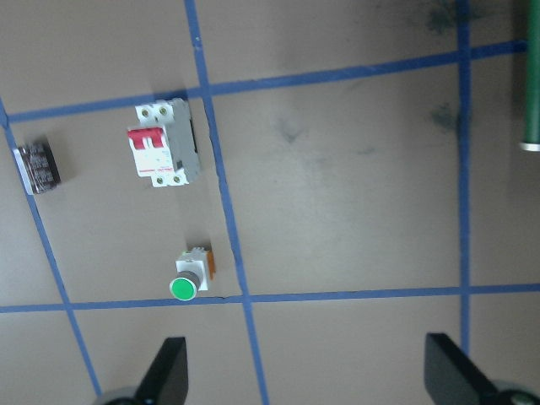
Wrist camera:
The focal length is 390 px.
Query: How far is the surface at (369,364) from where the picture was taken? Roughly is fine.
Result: About 466 mm
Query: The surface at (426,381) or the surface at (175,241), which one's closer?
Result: The surface at (426,381)
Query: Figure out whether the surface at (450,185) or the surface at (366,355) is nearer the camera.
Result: The surface at (450,185)
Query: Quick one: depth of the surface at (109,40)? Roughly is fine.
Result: About 390 mm
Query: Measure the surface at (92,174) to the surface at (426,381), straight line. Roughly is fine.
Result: About 406 mm
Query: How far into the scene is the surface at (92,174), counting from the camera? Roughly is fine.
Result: About 440 mm
